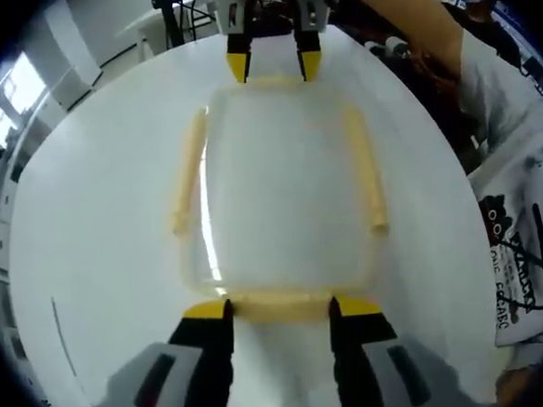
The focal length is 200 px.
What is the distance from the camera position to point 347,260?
0.410 ft

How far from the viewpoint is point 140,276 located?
0.413ft

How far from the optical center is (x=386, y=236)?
12.9 cm

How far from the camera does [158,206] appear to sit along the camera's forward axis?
0.483 ft

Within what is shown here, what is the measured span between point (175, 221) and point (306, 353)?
13.7 centimetres

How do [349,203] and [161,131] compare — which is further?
[161,131]

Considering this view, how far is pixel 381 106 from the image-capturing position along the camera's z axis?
7.09 inches

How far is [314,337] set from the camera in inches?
4.19

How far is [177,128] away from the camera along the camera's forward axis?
17.8 centimetres

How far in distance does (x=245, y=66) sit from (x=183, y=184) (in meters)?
0.131

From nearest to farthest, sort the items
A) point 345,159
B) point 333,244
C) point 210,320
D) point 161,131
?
point 210,320, point 333,244, point 345,159, point 161,131

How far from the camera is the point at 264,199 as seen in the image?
0.144 metres

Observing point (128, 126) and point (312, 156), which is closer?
point (312, 156)

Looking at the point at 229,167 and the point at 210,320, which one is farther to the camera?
the point at 229,167

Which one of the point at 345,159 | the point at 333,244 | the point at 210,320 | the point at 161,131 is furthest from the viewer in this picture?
the point at 161,131

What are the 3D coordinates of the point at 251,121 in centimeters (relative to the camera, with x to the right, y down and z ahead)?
(-1.9, -7.7, 17.3)

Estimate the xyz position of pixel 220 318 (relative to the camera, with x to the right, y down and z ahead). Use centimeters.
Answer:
(-2.4, 5.3, 7.8)

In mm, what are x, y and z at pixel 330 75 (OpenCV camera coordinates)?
(72, -161, 201)

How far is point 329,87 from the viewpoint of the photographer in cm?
19.2

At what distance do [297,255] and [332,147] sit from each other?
95mm

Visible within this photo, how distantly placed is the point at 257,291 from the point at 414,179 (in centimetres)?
16.4

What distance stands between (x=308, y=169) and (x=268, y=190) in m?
0.036

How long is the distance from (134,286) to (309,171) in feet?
0.568
